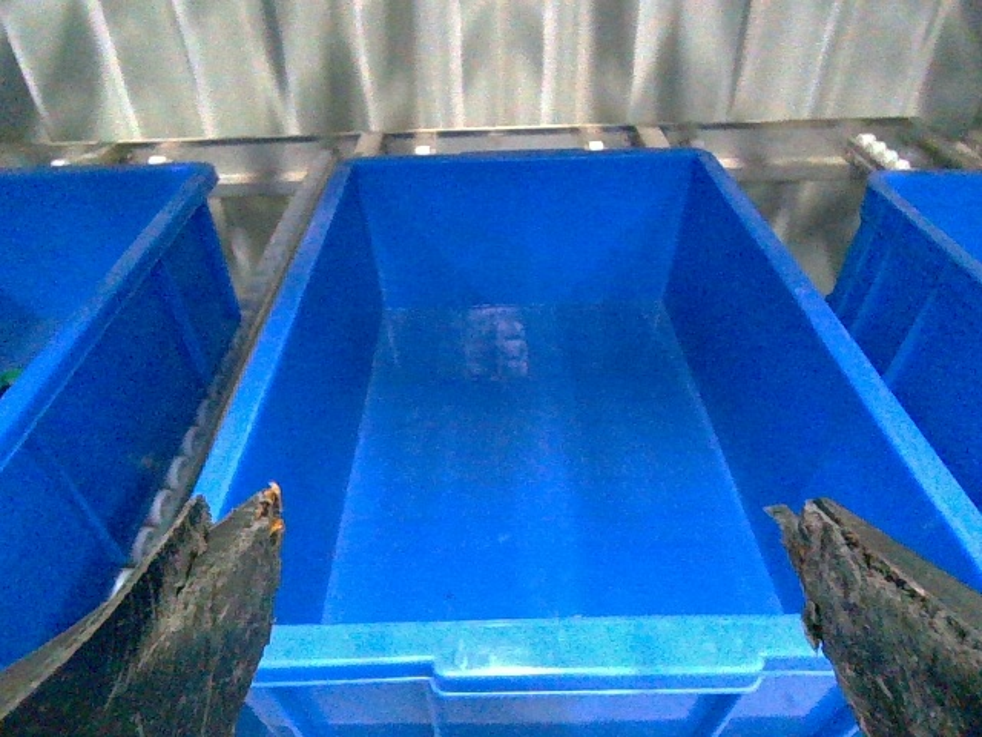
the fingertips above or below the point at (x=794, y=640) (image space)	above
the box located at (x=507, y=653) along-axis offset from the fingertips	6.7cm
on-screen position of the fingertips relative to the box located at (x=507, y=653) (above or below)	above
